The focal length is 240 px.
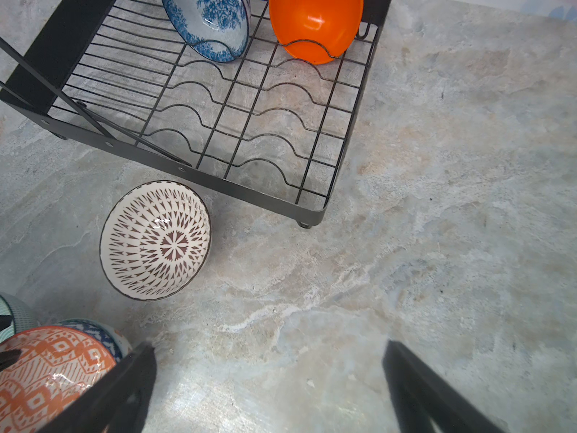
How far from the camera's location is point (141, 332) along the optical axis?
0.867 feet

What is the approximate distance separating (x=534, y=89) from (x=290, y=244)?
363 mm

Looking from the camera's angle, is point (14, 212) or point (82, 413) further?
point (14, 212)

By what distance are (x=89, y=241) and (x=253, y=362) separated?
0.25 m

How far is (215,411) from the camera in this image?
24.6cm

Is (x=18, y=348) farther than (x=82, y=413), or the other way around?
(x=18, y=348)

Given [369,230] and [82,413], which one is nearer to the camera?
[82,413]

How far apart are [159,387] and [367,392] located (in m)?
0.22

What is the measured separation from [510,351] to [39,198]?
0.58m

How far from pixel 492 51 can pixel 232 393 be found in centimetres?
51.7

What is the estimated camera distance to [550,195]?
0.30m

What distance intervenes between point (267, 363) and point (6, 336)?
0.25m

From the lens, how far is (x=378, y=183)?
30.4 centimetres

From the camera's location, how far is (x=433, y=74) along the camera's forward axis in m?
0.34

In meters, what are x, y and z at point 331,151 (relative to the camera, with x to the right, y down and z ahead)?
(0.052, -0.078, 0.312)

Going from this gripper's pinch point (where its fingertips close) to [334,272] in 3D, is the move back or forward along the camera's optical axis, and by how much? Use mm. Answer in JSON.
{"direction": "forward", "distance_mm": 185}

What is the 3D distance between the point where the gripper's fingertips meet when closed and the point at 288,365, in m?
0.19

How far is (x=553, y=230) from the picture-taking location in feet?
0.95

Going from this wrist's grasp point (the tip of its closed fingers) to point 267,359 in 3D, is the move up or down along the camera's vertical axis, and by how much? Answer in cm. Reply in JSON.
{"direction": "down", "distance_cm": 9.3}

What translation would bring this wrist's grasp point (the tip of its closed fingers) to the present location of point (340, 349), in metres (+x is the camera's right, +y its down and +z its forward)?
(0.062, 0.081, 0.166)

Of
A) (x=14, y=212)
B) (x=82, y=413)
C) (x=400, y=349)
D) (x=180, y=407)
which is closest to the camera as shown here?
(x=82, y=413)

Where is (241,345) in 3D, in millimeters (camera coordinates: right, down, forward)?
(-53, 132, 261)

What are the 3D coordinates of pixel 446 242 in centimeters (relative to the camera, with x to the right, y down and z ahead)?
(17.7, 2.8, 28.6)

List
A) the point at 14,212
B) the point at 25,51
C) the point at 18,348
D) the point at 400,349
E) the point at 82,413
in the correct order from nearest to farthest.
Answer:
the point at 82,413 → the point at 400,349 → the point at 18,348 → the point at 14,212 → the point at 25,51

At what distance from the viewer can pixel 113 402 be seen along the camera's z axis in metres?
0.07

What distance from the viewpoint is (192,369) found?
0.837 feet

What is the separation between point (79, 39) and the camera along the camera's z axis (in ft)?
1.08
